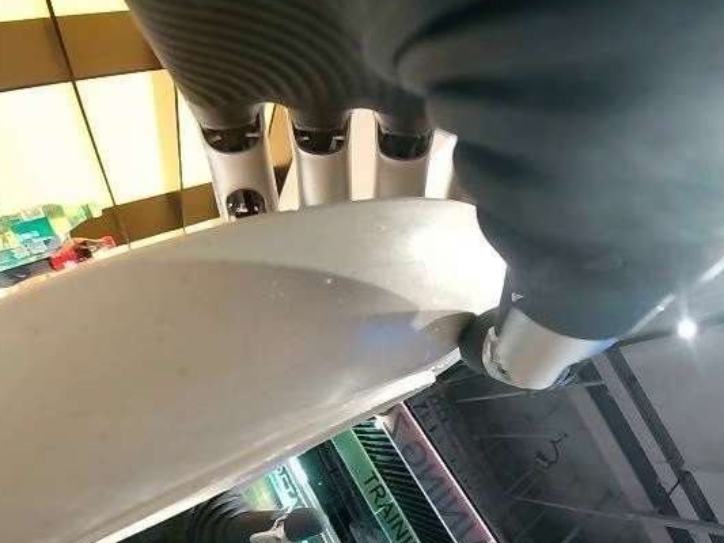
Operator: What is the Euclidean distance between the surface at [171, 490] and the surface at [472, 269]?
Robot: Just about 3.4 inches.
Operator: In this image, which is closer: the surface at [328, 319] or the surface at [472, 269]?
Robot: The surface at [328, 319].
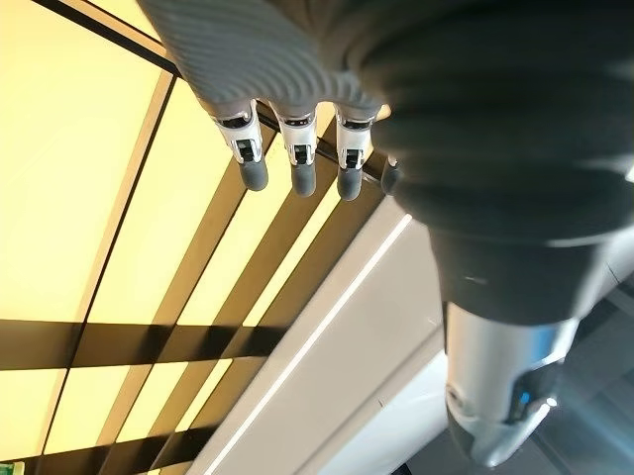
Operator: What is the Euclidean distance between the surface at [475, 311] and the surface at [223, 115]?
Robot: Just about 3.9 inches.
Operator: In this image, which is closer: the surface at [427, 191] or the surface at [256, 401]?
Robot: The surface at [427, 191].
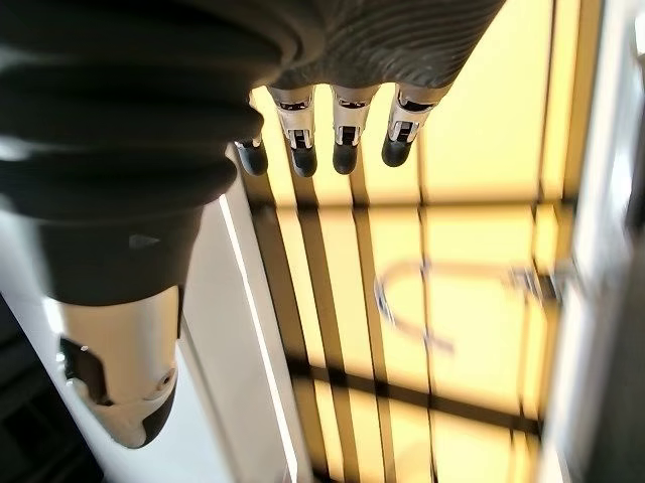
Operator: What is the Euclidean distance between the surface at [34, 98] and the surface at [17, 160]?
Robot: Just about 0.5 inches.
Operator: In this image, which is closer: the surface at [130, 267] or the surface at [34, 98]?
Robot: The surface at [34, 98].
